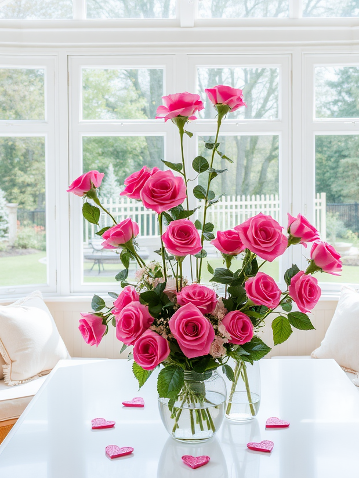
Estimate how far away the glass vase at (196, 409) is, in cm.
177.1
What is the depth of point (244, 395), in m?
1.978
